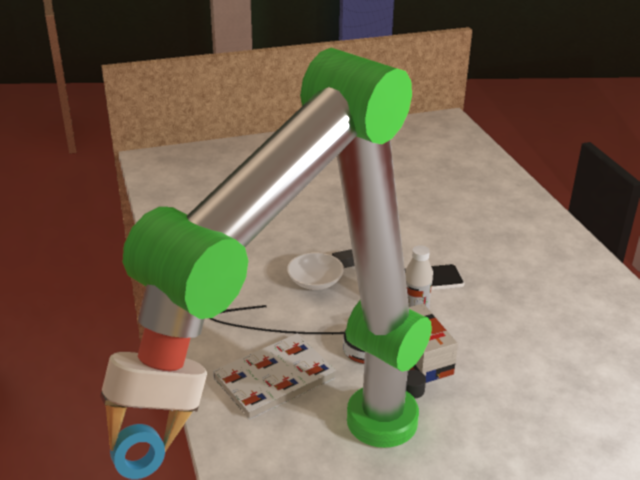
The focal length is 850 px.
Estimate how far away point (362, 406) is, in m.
1.34
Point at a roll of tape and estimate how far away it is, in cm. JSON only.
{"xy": [144, 463], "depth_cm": 90.3}
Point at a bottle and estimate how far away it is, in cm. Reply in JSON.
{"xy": [419, 277], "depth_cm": 150.4}
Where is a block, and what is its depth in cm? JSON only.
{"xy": [345, 258], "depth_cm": 170.0}
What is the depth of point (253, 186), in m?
0.87
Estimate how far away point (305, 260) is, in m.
1.70
